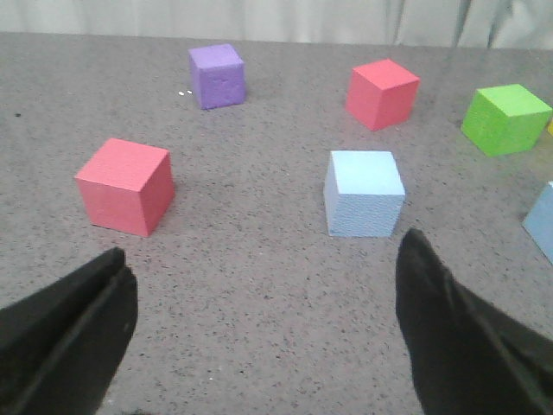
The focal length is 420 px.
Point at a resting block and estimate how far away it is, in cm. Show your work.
Pixel: (383, 86)
Edges: (370, 129), (390, 59)
Apparent span = √((390 − 370)² + (129 − 59)²) = 73 px
Real span ≈ 9.5 cm
Depth = focal length × real span / apparent span = 420 × 9.5 / 73 = 54.7 cm
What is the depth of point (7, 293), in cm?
35.3
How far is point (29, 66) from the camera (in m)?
0.635
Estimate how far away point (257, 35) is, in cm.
72.6
